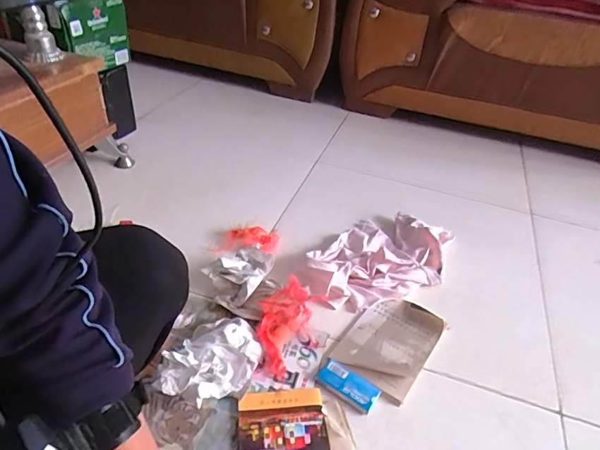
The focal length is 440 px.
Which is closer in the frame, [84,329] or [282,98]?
[84,329]

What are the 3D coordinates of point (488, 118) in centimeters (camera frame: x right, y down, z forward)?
(61.1, -34.5, 141.7)

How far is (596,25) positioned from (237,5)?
1.148m

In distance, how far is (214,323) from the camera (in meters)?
0.754

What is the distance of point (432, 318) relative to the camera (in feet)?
2.662

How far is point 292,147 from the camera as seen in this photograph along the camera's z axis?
5.791ft

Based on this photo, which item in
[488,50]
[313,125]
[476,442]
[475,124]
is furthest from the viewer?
[313,125]

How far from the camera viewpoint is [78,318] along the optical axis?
0.343m

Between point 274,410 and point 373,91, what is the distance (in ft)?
3.962

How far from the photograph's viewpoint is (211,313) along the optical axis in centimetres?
79.8

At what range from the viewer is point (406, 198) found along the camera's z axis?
1.209 m

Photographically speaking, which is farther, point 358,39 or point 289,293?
point 358,39

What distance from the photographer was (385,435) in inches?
25.67

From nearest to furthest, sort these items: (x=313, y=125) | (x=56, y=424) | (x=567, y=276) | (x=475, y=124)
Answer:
1. (x=56, y=424)
2. (x=567, y=276)
3. (x=475, y=124)
4. (x=313, y=125)

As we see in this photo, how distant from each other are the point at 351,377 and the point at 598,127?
116.6 cm

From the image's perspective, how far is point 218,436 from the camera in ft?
2.034

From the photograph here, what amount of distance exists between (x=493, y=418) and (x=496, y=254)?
16.93 inches

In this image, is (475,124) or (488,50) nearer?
(488,50)

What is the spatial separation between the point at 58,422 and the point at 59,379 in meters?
0.030

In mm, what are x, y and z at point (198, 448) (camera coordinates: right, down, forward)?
(-146, 323, 628)

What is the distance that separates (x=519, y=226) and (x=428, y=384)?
1.818 ft

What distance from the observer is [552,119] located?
1.377 meters

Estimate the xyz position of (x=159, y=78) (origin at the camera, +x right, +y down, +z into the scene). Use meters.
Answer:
(-0.628, -0.654, 1.947)
